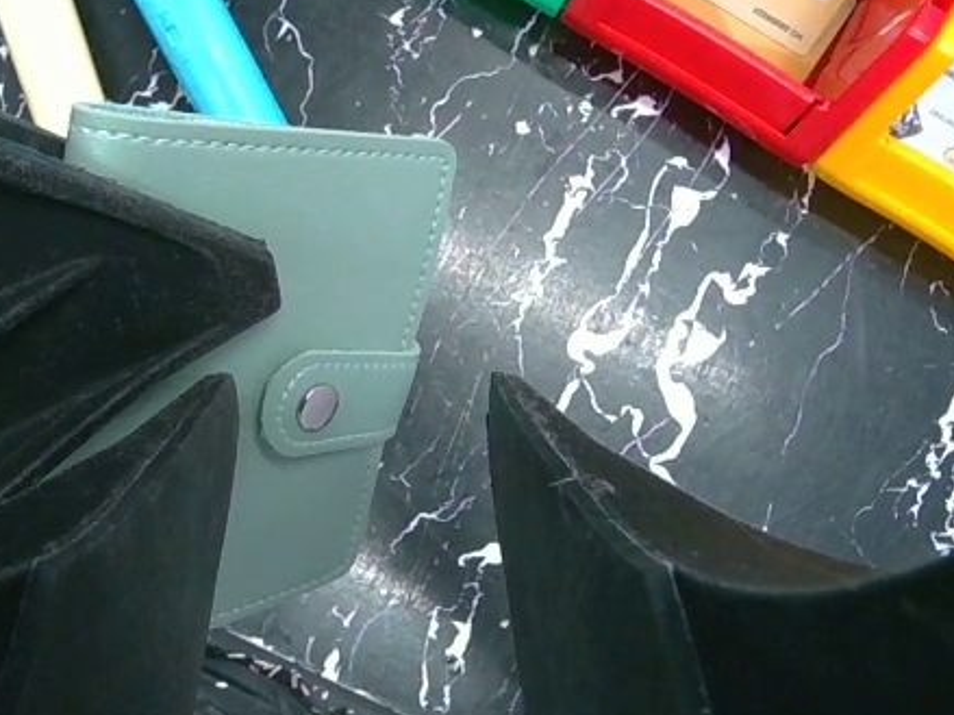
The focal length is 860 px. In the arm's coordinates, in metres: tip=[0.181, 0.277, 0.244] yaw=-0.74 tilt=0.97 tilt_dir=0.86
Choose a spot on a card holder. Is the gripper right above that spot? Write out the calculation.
Card holder: pixel (346, 207)
Going straight down, the gripper lands at: (366, 397)
Offset right in the image ≈ -0.002 m
Offset up in the image ≈ 0.035 m
Image right, in the arm's axes = (cos(yaw), sin(yaw)) = (cos(-0.74), sin(-0.74)) = (0.738, -0.674)
Image up, in the arm's axes = (-sin(yaw), cos(yaw)) = (0.674, 0.738)
Move = offset right × image right + offset up × image up = -0.002 × (0.738, -0.674) + 0.035 × (0.674, 0.738) = (0.022, 0.027) m
New position = tip + move = (0.181, 0.277) + (0.022, 0.027) = (0.203, 0.304) m
Length of the move = √(0.022² + 0.027²) = 0.035 m
Lined up (within 0.02 m)? 0.035 ≥ 0.02, so no
